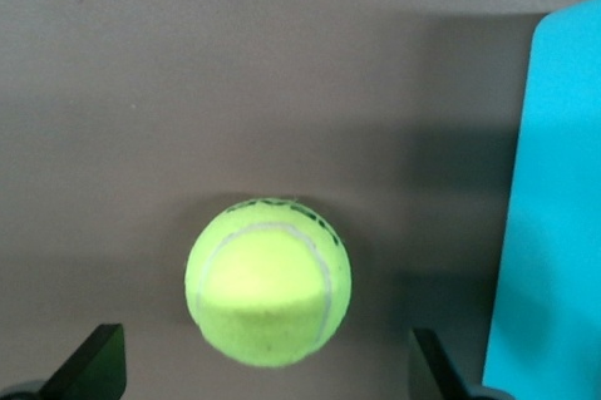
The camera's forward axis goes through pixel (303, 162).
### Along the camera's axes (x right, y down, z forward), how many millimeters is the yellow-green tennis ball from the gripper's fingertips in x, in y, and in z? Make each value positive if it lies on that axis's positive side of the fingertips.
(-1, -23, 0)

